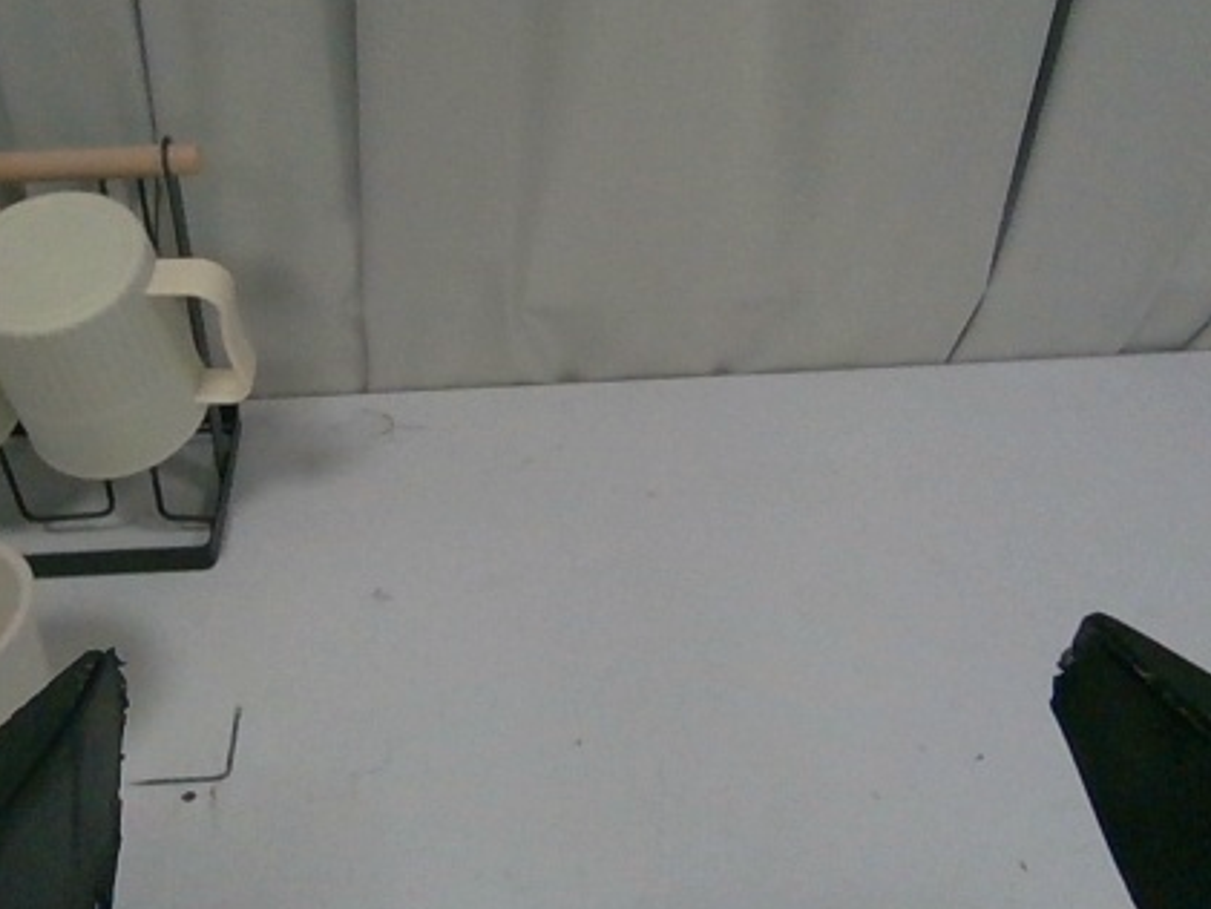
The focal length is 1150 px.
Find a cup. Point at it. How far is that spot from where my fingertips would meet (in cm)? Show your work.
Where the fingertips would meet: at (543, 656), depth ≈ 10.0 cm
Cup: at (64, 291), depth ≈ 42.1 cm
Forward = object depth − fingertip depth = 42.1 − 10.0 = 32.1 cm
Right of the fingertips ≈ -15.1 cm
Down from the fingertips ≈ -6.2 cm
Straight-line distance = √(forward² + right² + down²) = √(32.1² + (-15.1)² + (-6.2)²) = 36.0 cm
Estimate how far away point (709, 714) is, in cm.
43.6
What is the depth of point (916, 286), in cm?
61.4
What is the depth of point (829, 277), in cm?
60.9
